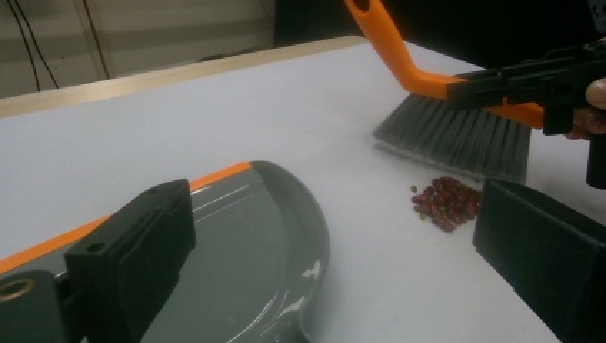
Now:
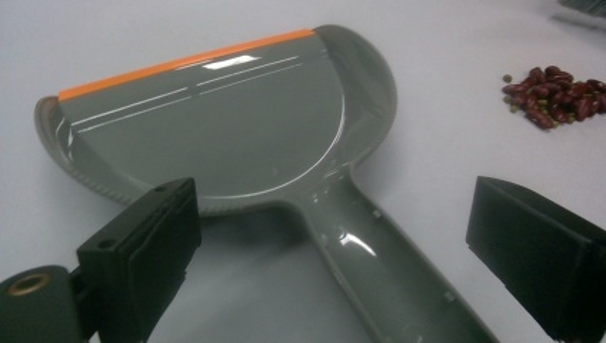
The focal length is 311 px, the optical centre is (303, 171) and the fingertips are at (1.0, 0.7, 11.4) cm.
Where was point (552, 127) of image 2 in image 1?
[453, 229]
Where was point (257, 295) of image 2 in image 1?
out of view
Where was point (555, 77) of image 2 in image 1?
[447, 185]
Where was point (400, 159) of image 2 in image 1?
[341, 282]
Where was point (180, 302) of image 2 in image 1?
out of view
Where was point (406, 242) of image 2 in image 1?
out of view
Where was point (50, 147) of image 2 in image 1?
out of view
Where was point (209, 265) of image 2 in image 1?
out of view
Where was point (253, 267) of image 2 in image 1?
out of view
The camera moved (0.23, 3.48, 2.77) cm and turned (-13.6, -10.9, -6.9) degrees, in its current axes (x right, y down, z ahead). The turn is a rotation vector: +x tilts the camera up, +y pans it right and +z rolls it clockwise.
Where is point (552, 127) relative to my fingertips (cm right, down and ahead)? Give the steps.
Same point in image 1: (453, 229)
Lens distortion: small
Corrected for the turn = (453, 229) rotated by (13.6, 10.9, 6.9) degrees = (525, 180)
Disparity in y = 180 − 127 = 53 px
Pixels from centre = 180 − 171 = 9 px
Depth = (focal length × move down − pixels from centre × move ahead) ÷ disparity = (311 × 3.48 − 9 × 2.77) ÷ 53 = (1082.28 − 24.93) ÷ 53 = 1057.35 ÷ 53 = 19.9 cm
Right of the camera ≈ 16.1 cm
Down from the camera ≈ -2.9 cm
Offset = (right, down, depth) − fingertips = (16.1, -2.9, 19.9) − (1.0, 0.7, 11.4) = (15.1, -3.6, 8.5) cm
Between the fingers? no
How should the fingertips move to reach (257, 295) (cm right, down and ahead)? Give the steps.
Same point in image 1: out of view, so can't triangulate
Depth by eye ≈ 12.6 cm
Right of the camera = (x − centre x) × depth ÷ focal length = (257 − 303) × 12.6 ÷ 311 = -1.9 cm
Down from the camera = (y − centre y) × depth ÷ focal length = (295 − 171) × 12.6 ÷ 311 = 5.0 cm
Offset = (right, down, depth) − fingertips = (-1.9, 5.0, 12.6) − (1.0, 0.7, 11.4) = (-2.9, 4.3, 1.2) cm
Between the fingers? no
